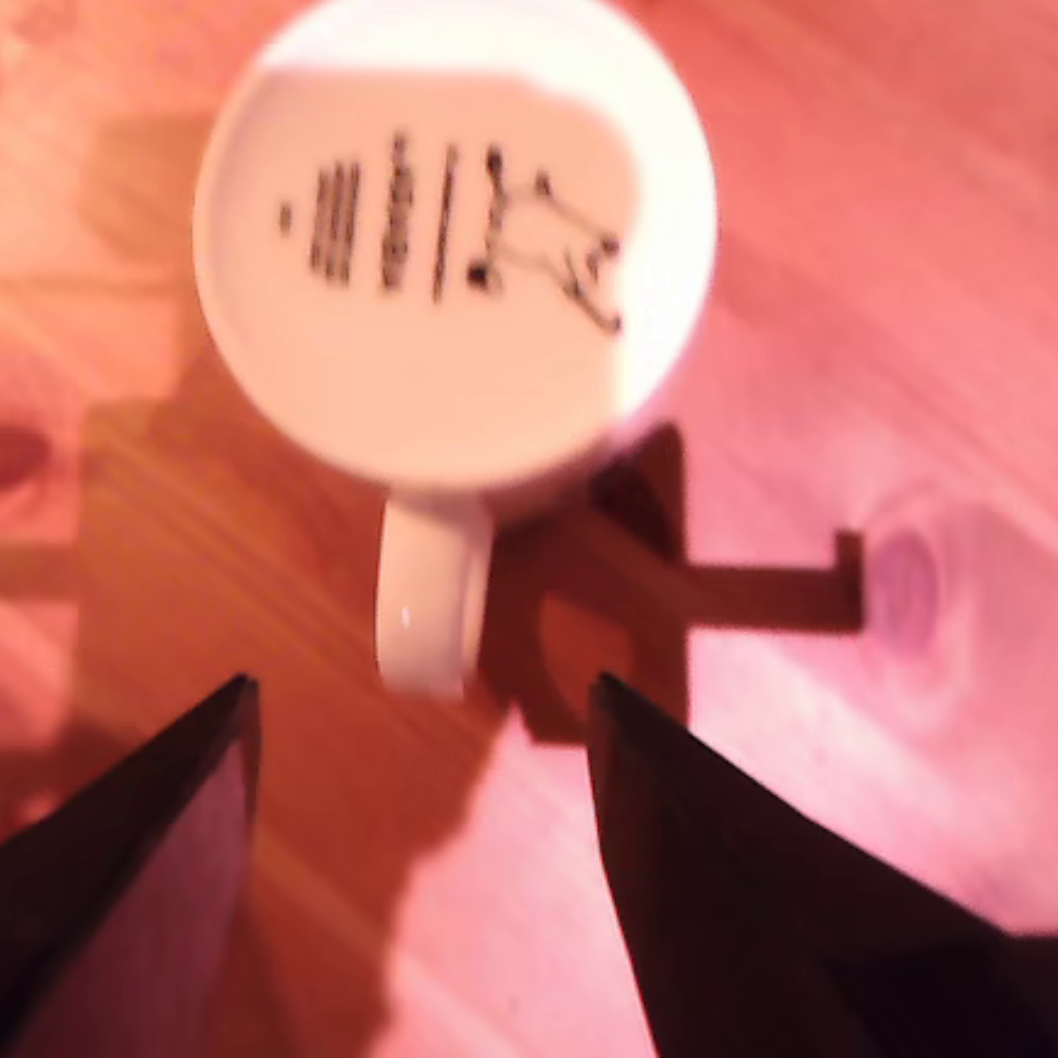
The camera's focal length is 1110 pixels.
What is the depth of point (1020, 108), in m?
0.216
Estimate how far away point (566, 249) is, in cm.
14.8
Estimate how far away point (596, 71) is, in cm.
14.7
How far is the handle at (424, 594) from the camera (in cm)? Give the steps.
Physical size ≈ 1.7 cm
Opposite edges: (378, 589), (485, 601)
Size in pixels = sqrt((485 - 378)^2 + (601 - 589)^2) = 108 px
Depth = focal length * physical size / size in pixels = 1110 * 1.7 / 108 = 17.5 cm
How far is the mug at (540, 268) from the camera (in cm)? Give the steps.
Physical size ≈ 6.7 cm
Opposite edges: (259, 411), (713, 181)
Size in pixels = sqrt((713 - 259)^2 + (411 - 181)^2) = 509 px
Depth = focal length * physical size / size in pixels = 1110 * 6.7 / 509 = 14.6 cm
